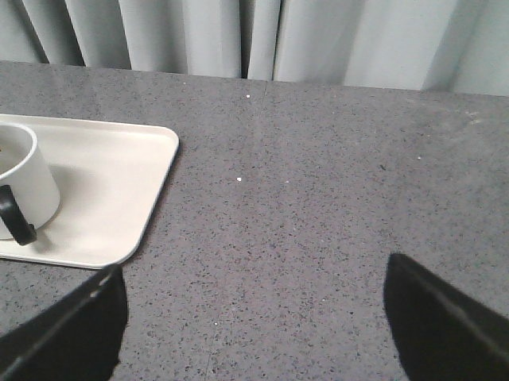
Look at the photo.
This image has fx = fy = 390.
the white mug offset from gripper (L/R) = Left: 0.22 m
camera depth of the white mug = 0.39 m
